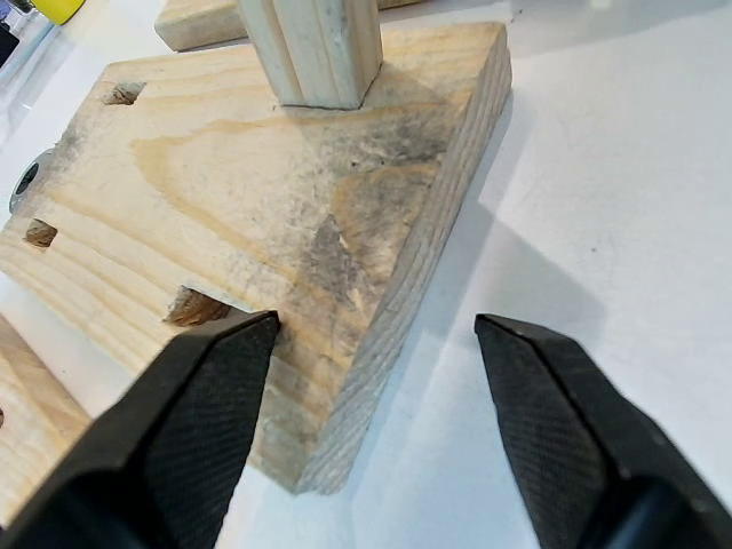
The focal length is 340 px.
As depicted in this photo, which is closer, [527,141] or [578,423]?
[578,423]

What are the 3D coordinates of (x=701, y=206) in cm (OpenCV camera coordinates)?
(9.8, -2.7, 10.2)

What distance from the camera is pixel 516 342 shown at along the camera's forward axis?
0.075 metres

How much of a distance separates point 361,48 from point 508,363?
0.340 feet

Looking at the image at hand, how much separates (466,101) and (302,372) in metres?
0.094

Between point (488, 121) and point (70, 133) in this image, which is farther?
point (70, 133)

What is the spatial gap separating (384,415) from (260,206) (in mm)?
83

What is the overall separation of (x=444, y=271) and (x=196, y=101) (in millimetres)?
127

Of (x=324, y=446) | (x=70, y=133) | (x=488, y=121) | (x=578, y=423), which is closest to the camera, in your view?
(x=578, y=423)

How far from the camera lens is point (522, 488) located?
0.235ft

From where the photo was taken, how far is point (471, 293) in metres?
0.117

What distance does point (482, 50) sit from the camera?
0.361ft

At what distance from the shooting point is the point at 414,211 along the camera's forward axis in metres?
0.099

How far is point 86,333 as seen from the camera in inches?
5.05

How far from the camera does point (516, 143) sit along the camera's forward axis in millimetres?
130

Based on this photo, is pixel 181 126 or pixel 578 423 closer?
pixel 578 423

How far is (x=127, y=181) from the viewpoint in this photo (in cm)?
15.3

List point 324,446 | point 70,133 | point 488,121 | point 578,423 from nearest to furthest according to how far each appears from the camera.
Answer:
point 578,423, point 324,446, point 488,121, point 70,133

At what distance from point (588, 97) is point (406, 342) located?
11.1cm

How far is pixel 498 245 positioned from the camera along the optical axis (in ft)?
0.391

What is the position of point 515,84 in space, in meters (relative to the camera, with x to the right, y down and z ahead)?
(0.057, -0.086, 0.139)

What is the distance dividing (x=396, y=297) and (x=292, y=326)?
0.099 ft

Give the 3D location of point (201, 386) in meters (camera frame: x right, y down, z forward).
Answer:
(-0.031, 0.016, 0.063)
